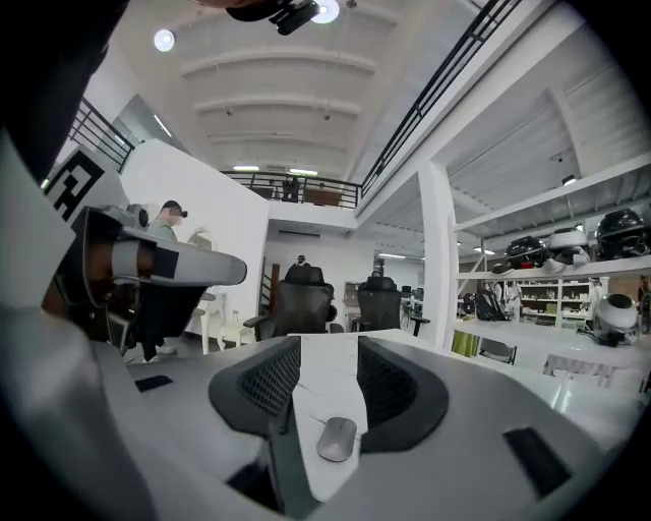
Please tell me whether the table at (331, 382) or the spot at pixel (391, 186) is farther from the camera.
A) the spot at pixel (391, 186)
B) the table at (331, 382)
A) the spot at pixel (391, 186)

